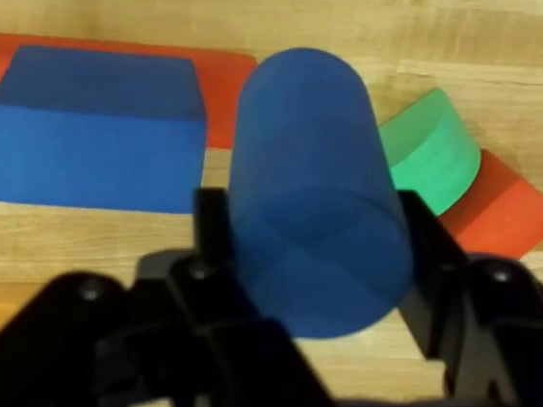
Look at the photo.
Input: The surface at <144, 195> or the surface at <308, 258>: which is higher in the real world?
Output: surface at <308, 258>
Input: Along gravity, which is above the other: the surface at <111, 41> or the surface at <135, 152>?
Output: surface at <135, 152>
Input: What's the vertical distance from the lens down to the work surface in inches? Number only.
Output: 13.2
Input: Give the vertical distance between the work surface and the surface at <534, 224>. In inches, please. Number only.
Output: 1.5
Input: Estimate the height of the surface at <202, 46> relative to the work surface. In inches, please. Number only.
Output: 0.0
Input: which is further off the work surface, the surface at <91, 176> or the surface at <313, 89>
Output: surface at <313, 89>
